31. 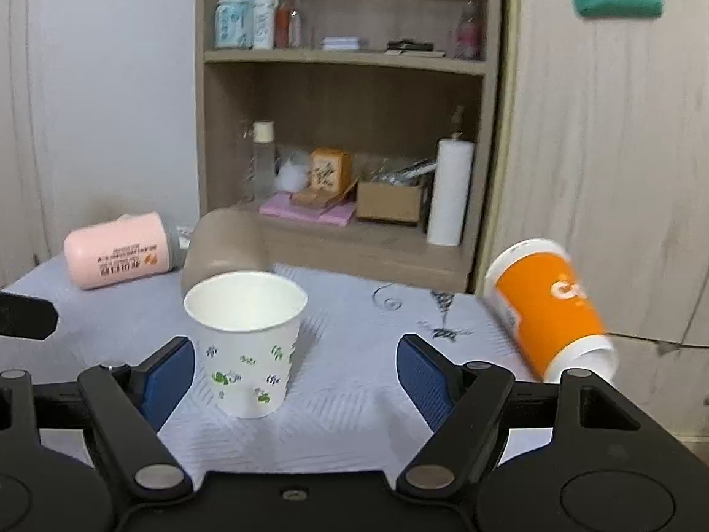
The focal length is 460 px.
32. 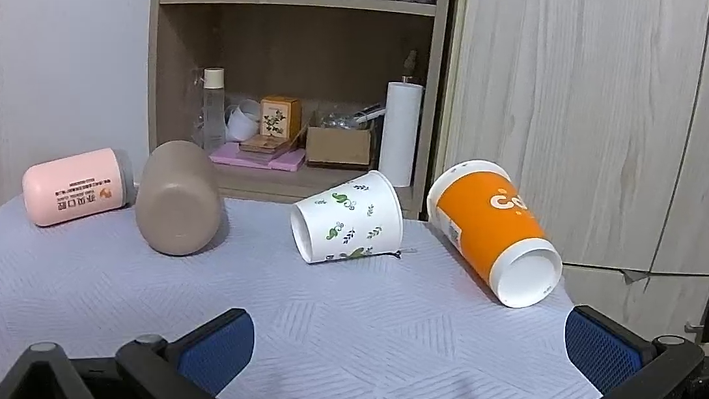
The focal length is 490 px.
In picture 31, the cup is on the left.
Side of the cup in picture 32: right.
